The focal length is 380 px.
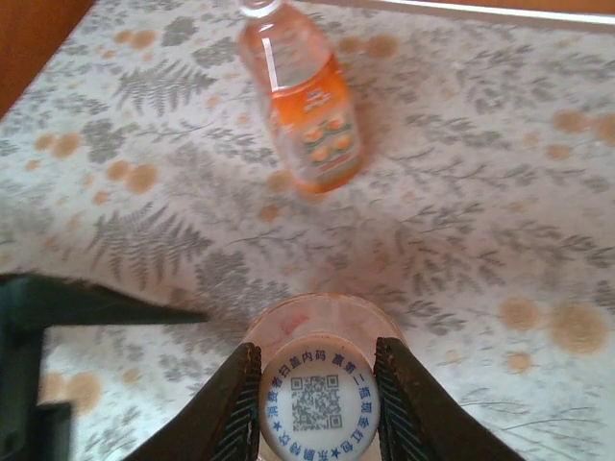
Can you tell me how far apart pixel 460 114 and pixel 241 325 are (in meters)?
0.308

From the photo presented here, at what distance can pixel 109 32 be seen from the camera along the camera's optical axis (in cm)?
58.4

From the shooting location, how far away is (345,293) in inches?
13.45

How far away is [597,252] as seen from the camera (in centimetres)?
31.0

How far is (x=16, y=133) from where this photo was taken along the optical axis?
21.03 inches

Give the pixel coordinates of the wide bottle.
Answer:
(306, 110)

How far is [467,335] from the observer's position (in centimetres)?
30.7

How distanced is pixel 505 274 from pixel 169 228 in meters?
0.338

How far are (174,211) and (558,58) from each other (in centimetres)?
44.6

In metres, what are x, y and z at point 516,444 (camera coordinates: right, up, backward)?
(0.152, -0.154, -0.271)

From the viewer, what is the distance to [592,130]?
35.2 centimetres

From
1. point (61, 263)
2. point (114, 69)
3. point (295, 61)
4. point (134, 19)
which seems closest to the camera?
point (295, 61)

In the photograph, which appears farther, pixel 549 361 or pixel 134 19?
pixel 134 19

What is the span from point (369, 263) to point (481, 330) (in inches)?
4.29

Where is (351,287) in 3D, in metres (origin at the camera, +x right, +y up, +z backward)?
(0.039, -0.049, -0.343)

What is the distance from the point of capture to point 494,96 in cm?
39.0

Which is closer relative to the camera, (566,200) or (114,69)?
(566,200)

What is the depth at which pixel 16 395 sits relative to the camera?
0.494ft
